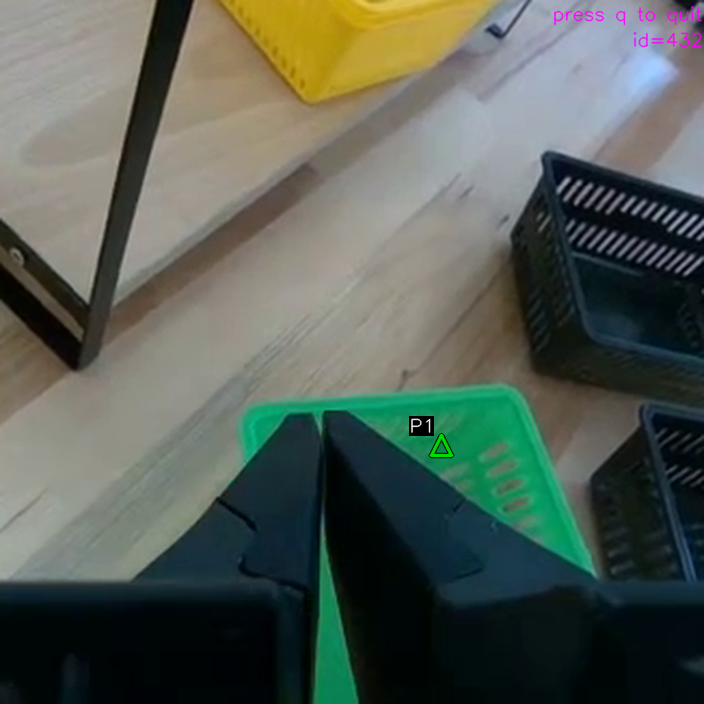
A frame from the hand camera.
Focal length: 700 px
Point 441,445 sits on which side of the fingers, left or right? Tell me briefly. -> Confirmed: right.
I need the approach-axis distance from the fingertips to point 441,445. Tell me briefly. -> Roughly 15.0 centimetres.
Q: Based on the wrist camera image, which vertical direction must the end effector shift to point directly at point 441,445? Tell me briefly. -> Down, in its own frame.
